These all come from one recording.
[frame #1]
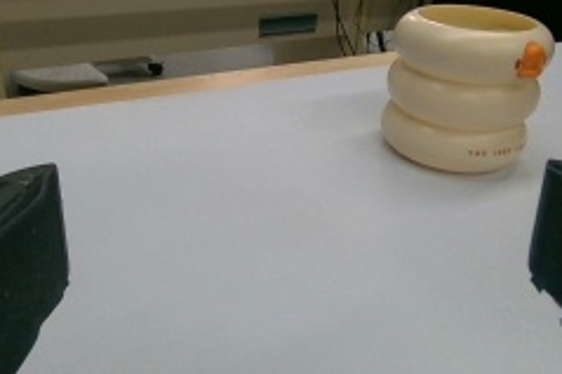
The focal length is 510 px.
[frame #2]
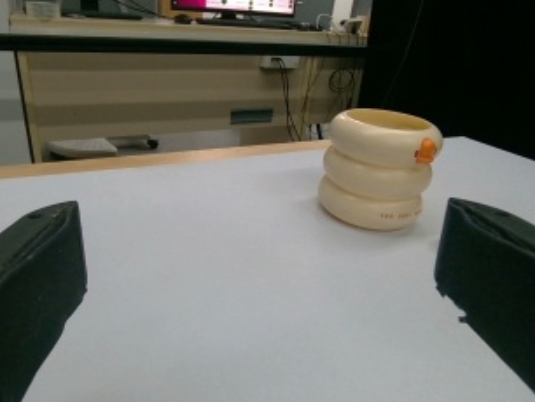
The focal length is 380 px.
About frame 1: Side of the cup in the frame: right.
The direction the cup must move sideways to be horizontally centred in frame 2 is left.
